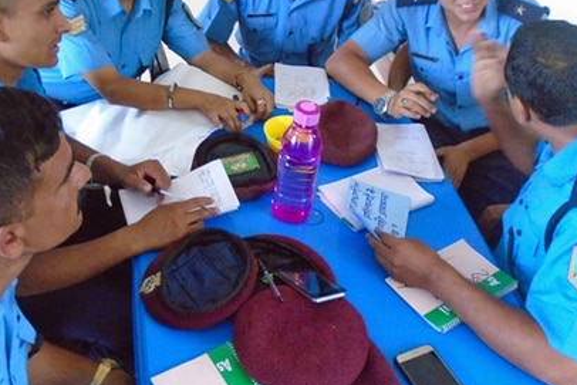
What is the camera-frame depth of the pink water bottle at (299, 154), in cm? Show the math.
Edge pixels: (309, 100), (287, 223)
Real span parallel to the image plane ≈ 28.0 cm
Span in pixels = √((309 - 287)² + (223 - 100)²) = 125 px
Focal length ≈ 550 px
Depth = focal length × real span / span in pixels = 550 × 28.0 / 125 = 123.2 cm
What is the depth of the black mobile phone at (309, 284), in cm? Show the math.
Edge pixels: (272, 273), (346, 295)
Real span parallel to the image plane ≈ 14.2 cm
Span in pixels = √((346 - 272)² + (295 - 273)²) = 77 px
Depth = focal length × real span / span in pixels = 550 × 14.2 / 77 = 101.4 cm
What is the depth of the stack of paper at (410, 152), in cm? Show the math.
Edge pixels: (376, 154), (436, 155)
Real span parallel to the image plane ≈ 16.3 cm
Span in pixels = √((436 - 376)² + (155 - 154)²) = 60 px
Depth = focal length × real span / span in pixels = 550 × 16.3 / 60 = 149.4 cm
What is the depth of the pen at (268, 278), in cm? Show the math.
Edge pixels: (257, 259), (282, 301)
Real span parallel to the image plane ≈ 9.1 cm
Span in pixels = √((282 - 257)² + (301 - 259)²) = 49 px
Depth = focal length × real span / span in pixels = 550 × 9.1 / 49 = 102.1 cm
